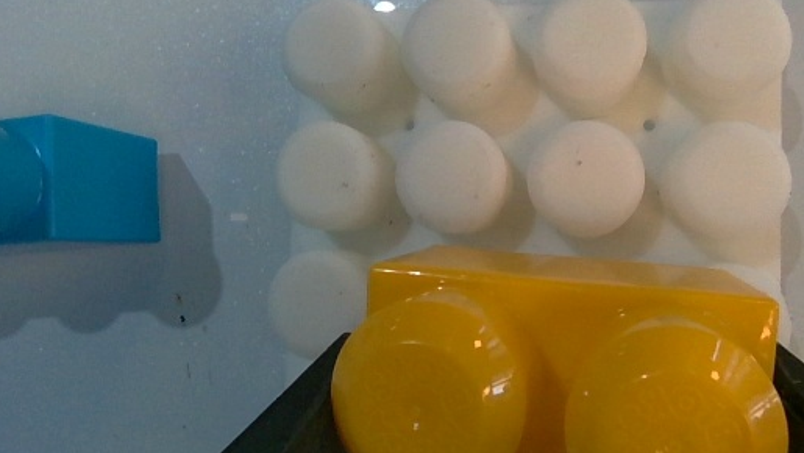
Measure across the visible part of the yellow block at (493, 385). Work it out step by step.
Real size ≈ 5.6 cm
Edge pixels: (335, 371), (783, 412)
Size in the image = √((783 − 335)² + (412 − 371)²) = 450 px
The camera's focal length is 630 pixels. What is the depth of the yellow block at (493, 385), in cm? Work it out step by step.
Distance = focal length × real size ÷ size in the image = 630 × 5.6 ÷ 450 = 7.8 cm
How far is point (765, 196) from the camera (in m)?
0.132
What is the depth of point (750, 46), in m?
0.134
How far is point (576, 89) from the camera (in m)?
0.142
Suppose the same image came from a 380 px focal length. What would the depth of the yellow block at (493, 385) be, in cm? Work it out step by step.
Distance = focal length × real size ÷ size in the image = 380 × 5.6 ÷ 450 = 4.7 cm
